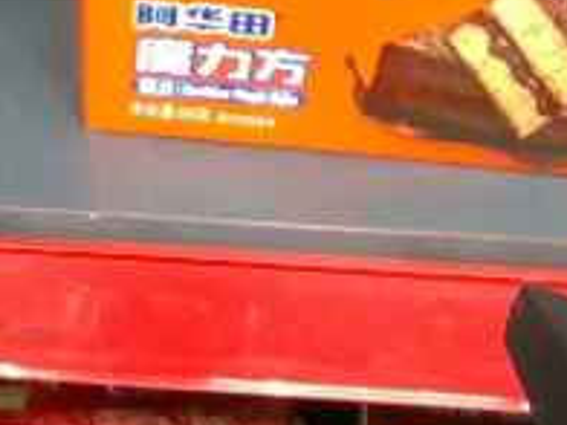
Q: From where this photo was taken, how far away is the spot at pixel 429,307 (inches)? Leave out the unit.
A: 10.3
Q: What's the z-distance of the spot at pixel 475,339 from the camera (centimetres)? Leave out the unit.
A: 26.7
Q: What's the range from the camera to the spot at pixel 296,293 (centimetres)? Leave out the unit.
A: 25.5
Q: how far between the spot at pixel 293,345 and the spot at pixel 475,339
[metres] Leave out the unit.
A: 0.048
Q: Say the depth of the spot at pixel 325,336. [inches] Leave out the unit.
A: 10.3
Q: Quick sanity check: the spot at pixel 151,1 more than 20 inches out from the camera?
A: no
